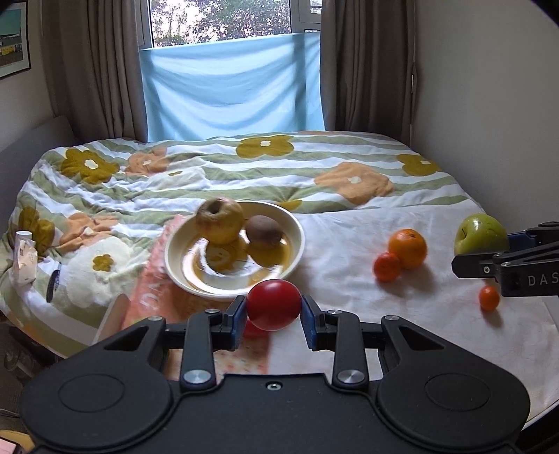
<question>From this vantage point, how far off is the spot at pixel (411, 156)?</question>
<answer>Looks like 1067 mm.</answer>
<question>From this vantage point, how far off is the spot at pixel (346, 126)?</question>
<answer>Looks like 1461 mm.</answer>
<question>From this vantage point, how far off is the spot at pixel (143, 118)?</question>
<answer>Looks like 1367 mm.</answer>
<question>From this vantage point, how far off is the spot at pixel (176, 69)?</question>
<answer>Looks like 1247 mm.</answer>
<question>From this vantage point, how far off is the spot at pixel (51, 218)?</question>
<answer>Looks like 716 mm.</answer>
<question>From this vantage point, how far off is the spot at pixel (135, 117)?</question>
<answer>Looks like 1331 mm.</answer>
